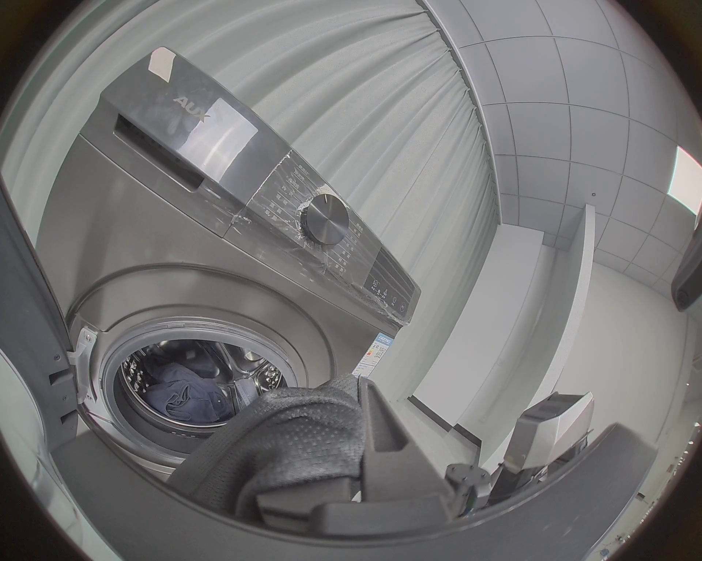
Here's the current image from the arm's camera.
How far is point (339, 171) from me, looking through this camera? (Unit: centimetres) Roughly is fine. Approximately 71 cm.
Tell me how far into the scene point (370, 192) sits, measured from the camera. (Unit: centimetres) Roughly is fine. Approximately 83 cm.
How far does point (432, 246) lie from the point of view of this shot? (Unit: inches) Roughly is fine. Approximately 49 in.
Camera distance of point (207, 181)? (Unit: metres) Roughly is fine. Approximately 0.14 m.
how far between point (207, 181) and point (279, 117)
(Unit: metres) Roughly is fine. Approximately 0.61 m.
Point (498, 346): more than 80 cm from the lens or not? Yes.
